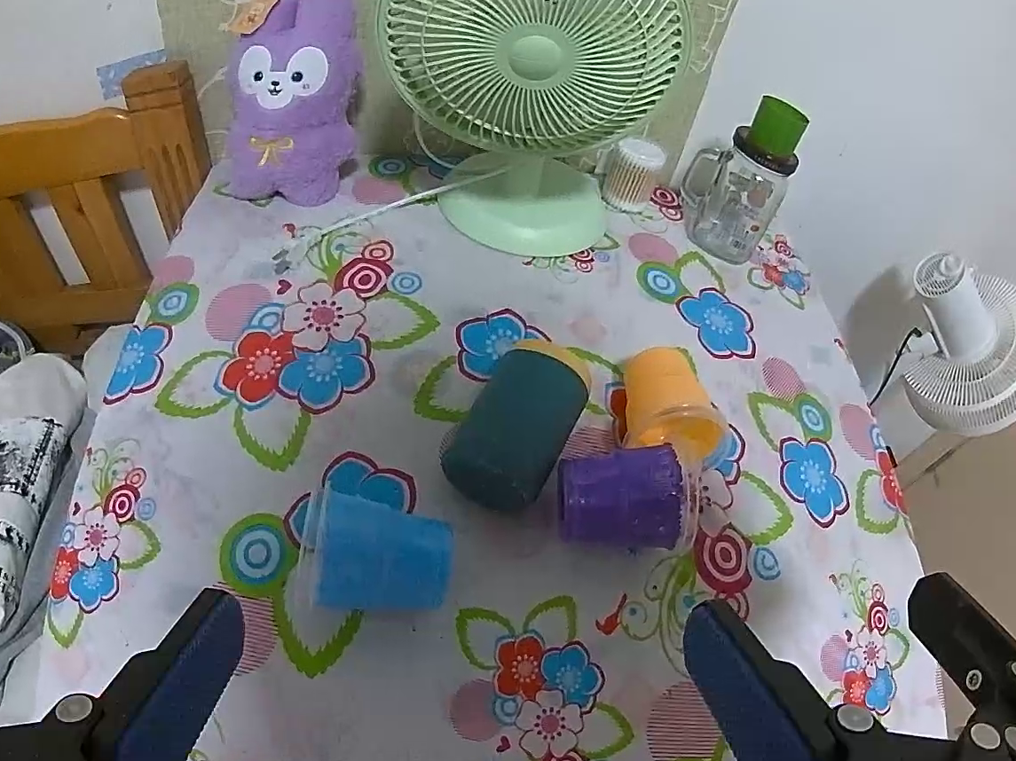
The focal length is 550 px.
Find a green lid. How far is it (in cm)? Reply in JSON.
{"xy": [778, 127], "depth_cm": 39.0}
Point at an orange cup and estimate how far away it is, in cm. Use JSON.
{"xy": [668, 398], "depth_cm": 34.1}
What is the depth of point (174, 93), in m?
0.421
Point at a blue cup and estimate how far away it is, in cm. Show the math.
Location: (381, 561)
Endpoints: (304, 544), (452, 568)
Size in pixels = sqrt((452 - 304)**2 + (568 - 544)**2) = 150 px
True size ~ 8.0 cm
Depth = focal length * true size / size in pixels = 550 * 8.0 / 150 = 29.3 cm
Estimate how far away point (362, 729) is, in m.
0.282
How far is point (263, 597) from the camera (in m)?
0.315
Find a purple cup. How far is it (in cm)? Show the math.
Location: (623, 497)
Endpoints: (621, 448), (625, 547)
Size in pixels = sqrt((625 - 621)**2 + (547 - 448)**2) = 99 px
True size ~ 6.0 cm
Depth = focal length * true size / size in pixels = 550 * 6.0 / 99 = 33.3 cm
